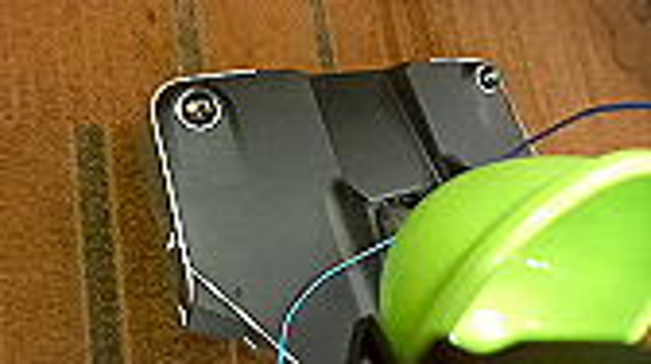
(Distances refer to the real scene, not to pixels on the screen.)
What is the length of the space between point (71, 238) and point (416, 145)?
640 millimetres

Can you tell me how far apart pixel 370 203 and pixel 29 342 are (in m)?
0.616

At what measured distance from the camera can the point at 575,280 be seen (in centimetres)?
14.7

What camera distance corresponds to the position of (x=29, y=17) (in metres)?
0.666

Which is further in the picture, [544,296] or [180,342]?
[180,342]

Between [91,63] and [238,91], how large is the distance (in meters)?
0.406

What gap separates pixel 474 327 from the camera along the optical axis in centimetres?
16.2

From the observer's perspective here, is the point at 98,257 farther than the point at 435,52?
No

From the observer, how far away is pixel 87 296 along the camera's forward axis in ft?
2.056

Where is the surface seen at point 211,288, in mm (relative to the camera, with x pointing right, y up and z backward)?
(-133, -124, -410)

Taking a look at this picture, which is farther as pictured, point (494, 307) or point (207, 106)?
point (207, 106)

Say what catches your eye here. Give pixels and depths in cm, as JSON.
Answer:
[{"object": "lime-green bowl", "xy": [525, 261], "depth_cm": 15.7}]

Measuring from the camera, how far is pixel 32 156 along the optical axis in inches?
24.84

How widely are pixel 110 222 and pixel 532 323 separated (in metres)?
0.705

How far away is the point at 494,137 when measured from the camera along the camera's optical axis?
2.214 ft

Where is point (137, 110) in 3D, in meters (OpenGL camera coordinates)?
(-0.377, 0.144, -0.705)

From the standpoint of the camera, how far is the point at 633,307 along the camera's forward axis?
138 millimetres

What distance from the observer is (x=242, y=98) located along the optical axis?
0.492m
